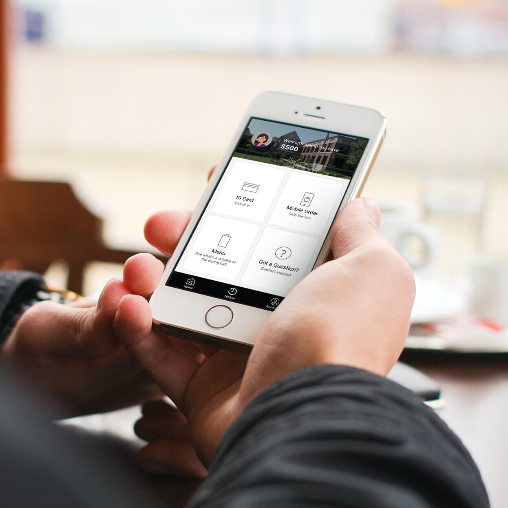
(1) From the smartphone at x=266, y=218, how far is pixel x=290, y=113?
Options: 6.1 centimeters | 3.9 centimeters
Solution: 6.1 centimeters
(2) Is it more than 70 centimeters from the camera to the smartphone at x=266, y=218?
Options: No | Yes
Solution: No
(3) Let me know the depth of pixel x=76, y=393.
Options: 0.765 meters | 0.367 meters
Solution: 0.367 meters
